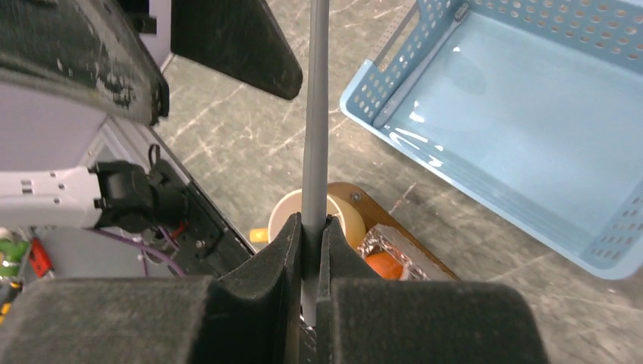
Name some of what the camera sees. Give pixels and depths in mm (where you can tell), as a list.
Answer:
- orange toothpaste (384,265)
- grey toothbrush (315,114): 118 mm

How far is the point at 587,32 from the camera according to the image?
325mm

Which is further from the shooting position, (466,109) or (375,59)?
(466,109)

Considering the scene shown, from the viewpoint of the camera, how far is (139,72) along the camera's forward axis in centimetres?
8.1

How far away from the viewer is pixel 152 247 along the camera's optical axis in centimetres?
52.0

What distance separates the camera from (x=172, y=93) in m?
0.605

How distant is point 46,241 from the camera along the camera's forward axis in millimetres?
682

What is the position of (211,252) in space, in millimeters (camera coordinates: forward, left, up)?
(506, 179, -110)

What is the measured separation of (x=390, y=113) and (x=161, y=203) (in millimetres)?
351

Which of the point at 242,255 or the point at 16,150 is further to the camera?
the point at 16,150

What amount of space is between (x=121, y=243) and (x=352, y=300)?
677mm

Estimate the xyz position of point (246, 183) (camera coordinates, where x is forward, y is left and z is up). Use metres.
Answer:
(0.504, 0.125, -0.004)

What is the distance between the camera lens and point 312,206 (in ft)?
0.407

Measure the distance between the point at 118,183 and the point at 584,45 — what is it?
1.829 feet

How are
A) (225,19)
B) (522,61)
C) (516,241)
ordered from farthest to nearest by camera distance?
(522,61) → (516,241) → (225,19)

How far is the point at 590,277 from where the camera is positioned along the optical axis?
319 millimetres

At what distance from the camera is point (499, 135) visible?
37.0cm

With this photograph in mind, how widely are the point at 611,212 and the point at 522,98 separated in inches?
5.70
